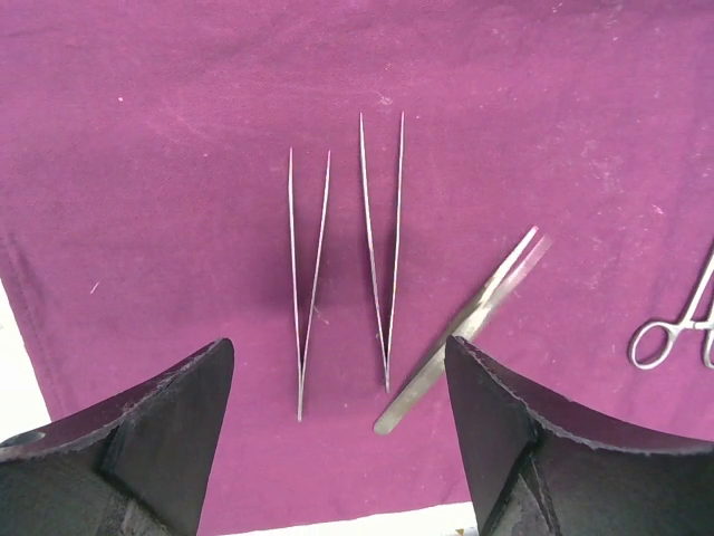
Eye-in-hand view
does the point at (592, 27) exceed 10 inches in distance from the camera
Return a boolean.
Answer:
false
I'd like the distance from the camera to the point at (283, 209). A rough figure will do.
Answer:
~7 inches
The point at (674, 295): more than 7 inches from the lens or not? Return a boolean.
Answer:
true
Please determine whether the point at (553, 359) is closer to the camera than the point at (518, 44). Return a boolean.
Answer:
false
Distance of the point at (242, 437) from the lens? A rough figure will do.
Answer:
~9 inches
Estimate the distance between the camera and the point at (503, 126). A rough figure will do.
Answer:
~7 inches
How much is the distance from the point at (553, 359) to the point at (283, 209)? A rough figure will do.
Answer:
~6 inches
